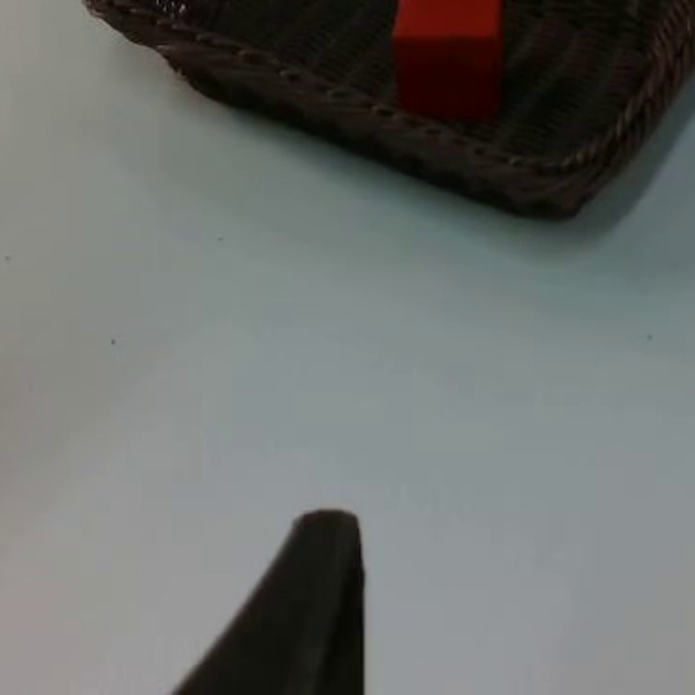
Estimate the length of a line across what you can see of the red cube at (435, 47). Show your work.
Physical span ~ 4.9 cm
Edges: (395, 47), (501, 47)
Apparent span = 501 - 395 = 106 px
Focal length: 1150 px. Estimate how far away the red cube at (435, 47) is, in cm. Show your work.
Distance = focal length * physical span / apparent span = 1150 * 4.9 / 106 = 53.2 cm
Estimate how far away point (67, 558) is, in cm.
43.1
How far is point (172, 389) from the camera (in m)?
0.480
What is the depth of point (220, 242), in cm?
53.4
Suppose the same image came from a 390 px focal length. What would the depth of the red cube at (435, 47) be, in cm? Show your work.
Distance = focal length * physical span / apparent span = 390 * 4.9 / 106 = 18.0 cm
